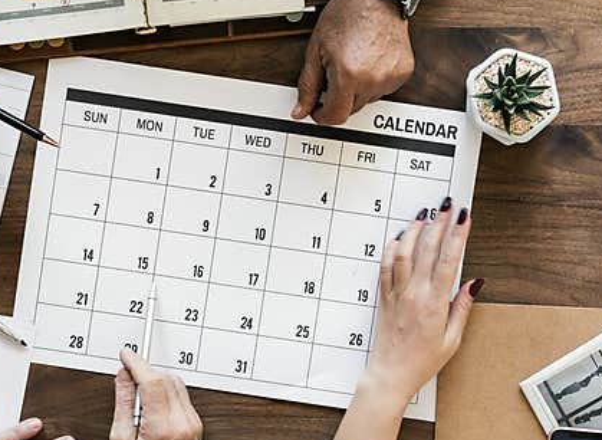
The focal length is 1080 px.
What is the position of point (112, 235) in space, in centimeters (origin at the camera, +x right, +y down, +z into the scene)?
(-27, 2, 150)

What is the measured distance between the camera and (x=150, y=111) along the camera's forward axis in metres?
1.51

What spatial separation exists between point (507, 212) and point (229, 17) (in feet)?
1.56

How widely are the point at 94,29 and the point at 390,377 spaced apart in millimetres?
629

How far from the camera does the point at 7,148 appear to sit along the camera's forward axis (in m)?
1.49

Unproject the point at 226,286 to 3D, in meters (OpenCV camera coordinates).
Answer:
(-0.11, 0.09, 1.51)

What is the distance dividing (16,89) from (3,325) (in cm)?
33

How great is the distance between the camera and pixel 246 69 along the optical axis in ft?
5.02

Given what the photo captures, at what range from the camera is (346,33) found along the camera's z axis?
1472 millimetres

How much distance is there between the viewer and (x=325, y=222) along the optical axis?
1.53m

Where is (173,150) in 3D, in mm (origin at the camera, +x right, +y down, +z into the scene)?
(-181, -98, 1512)

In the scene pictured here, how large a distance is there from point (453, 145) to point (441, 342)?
279 mm

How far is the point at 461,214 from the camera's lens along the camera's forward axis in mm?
1526

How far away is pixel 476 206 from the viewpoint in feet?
5.09

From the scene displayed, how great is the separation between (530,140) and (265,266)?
413 mm

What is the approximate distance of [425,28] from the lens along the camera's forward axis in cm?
155

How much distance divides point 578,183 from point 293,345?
0.46m

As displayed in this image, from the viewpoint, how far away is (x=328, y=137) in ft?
5.04
